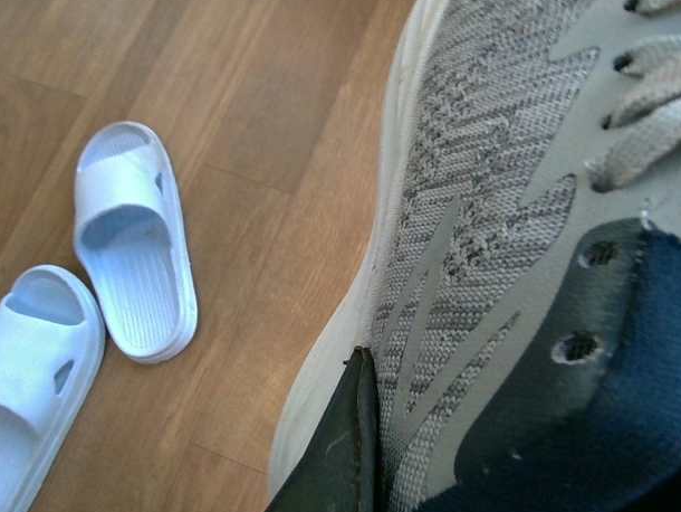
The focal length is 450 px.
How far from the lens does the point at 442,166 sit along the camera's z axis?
0.099 meters

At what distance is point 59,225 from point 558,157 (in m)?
0.509

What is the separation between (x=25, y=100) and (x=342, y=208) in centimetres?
39.0

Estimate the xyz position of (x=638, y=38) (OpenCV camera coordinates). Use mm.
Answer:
(53, -39, 81)

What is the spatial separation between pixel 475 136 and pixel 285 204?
373mm

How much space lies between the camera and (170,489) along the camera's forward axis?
388 millimetres

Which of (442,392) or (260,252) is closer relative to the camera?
(442,392)

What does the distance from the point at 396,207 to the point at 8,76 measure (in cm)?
60.3

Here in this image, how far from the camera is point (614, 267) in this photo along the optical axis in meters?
0.062

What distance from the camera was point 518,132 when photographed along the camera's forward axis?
3.34 inches

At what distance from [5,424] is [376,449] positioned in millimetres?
448

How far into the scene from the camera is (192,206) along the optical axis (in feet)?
1.501

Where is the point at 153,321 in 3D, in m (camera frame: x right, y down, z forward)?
(-0.173, 0.061, 0.409)

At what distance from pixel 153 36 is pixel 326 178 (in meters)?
0.278

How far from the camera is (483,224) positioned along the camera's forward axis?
7.9 centimetres

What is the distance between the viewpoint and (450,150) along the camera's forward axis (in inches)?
3.88

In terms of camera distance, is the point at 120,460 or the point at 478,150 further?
the point at 120,460

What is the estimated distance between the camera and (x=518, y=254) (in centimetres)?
7.1

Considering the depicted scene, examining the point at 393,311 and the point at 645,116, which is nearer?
the point at 645,116

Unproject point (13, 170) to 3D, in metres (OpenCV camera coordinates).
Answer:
(-0.359, -0.094, 0.483)

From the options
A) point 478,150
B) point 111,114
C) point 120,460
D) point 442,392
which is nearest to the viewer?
point 442,392

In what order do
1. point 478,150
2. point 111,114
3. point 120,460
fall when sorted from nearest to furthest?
point 478,150
point 120,460
point 111,114

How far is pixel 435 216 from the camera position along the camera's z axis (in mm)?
93
